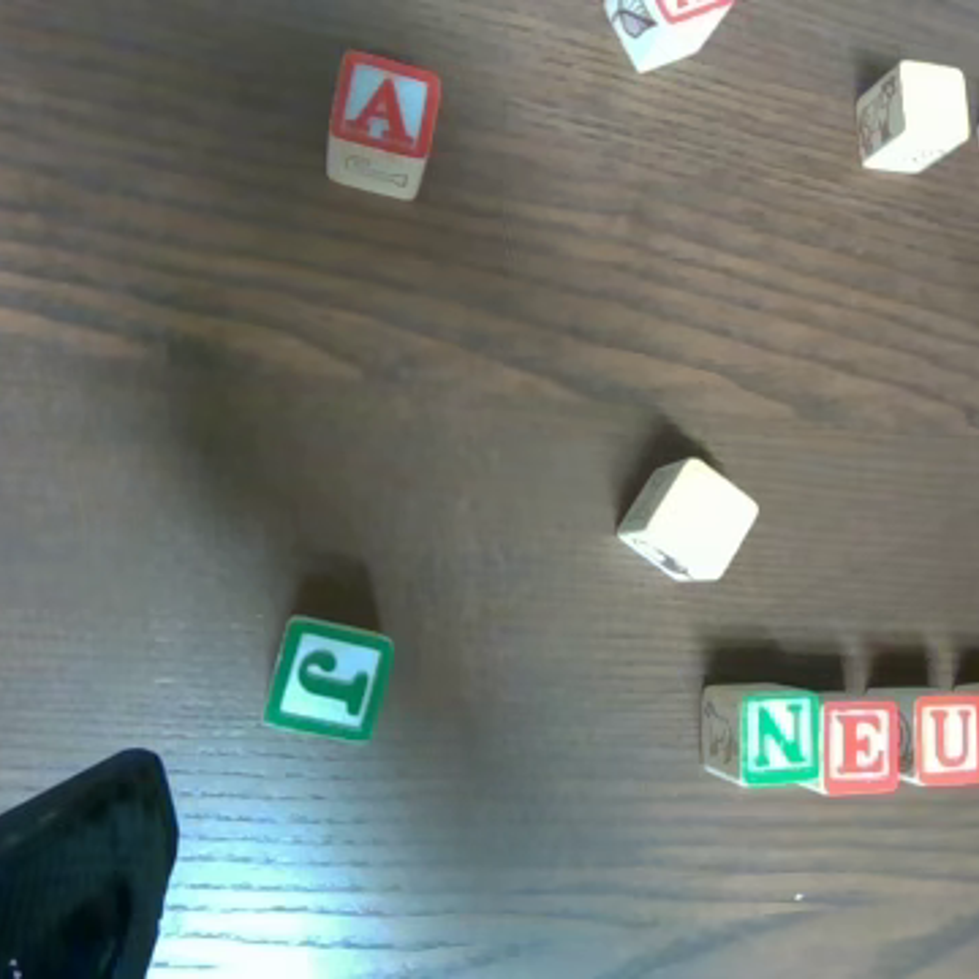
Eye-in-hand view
> In a frame centered on the pale-sided cube at <912, 110> with image x pointing right, is the x coordinate of the green cube at <333, 664> negative or positive?
Negative.
> After giving the photo a quarter turn to the left, is the gripper above or below the pale-sided cube at <912, 110>?
Below.
> If a pan meant to centre the green cube at <333, 664> went the wrong way, which edge of the view would the green cube at <333, 664> drift toward, right or left?
Left.
